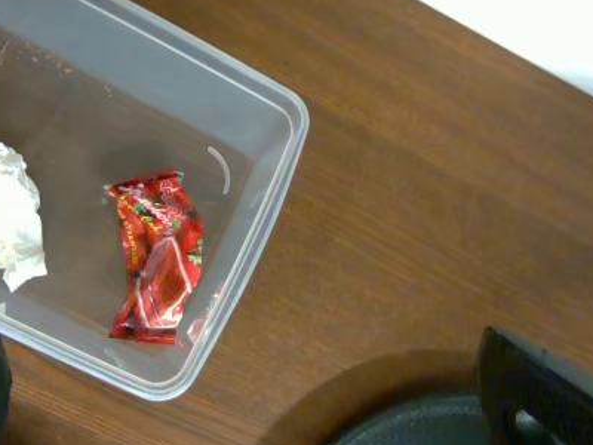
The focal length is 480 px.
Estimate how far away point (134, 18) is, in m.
0.29
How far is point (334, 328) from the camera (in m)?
0.36
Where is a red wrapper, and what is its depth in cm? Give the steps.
Location: (160, 221)
Opposite edges: (156, 175), (157, 343)
Apparent size = sqrt((157 - 156)**2 + (343 - 175)**2) = 168 px
True size ~ 10.9 cm
Depth = focal length * true size / apparent size = 480 * 10.9 / 168 = 31.1 cm
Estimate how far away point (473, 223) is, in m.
0.41
